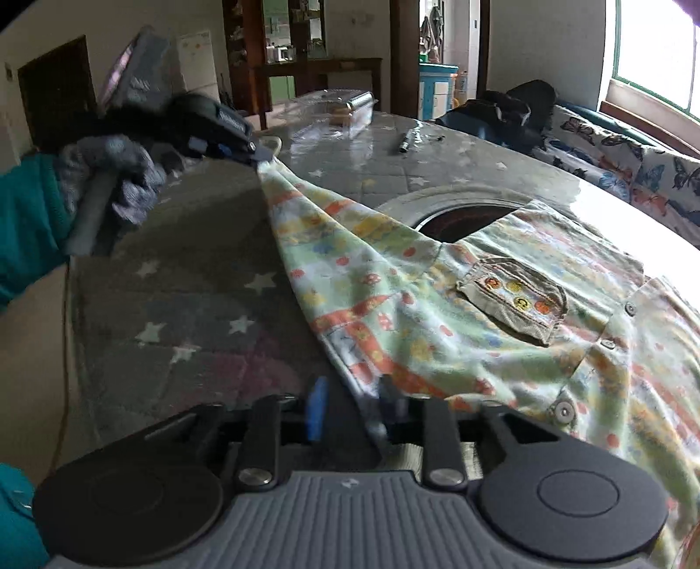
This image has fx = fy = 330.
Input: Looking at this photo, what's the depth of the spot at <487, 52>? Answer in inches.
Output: 60 in
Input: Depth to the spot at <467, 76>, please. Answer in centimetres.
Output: 320 cm
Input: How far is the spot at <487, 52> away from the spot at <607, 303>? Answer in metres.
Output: 2.23 m
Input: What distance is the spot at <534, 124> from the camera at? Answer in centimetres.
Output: 140 cm
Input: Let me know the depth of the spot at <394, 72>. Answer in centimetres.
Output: 215 cm
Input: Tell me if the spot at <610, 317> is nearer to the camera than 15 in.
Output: Yes
